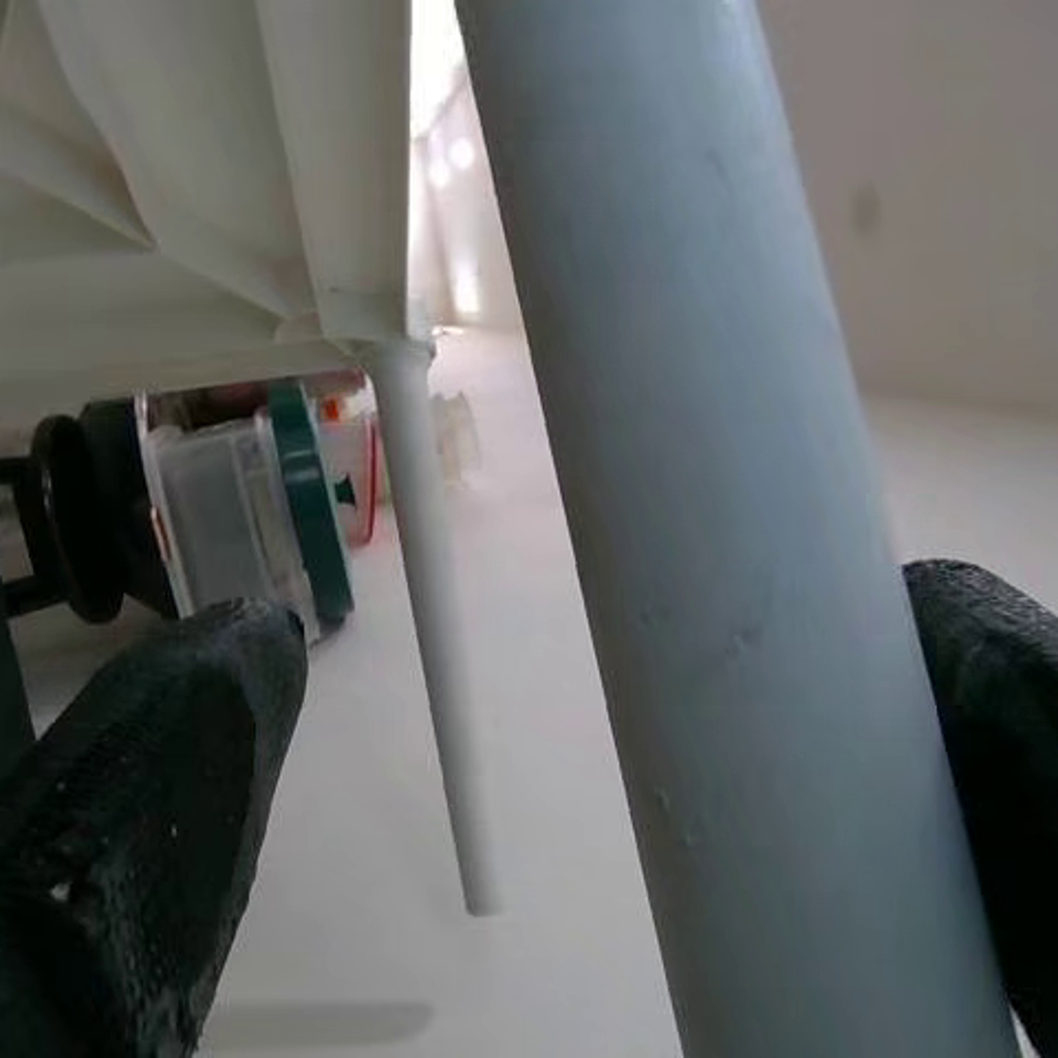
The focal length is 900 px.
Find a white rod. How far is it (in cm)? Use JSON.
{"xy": [801, 836], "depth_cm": 6.7}
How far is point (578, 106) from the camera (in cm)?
6.9
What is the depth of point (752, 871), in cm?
6.8
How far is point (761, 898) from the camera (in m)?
0.068
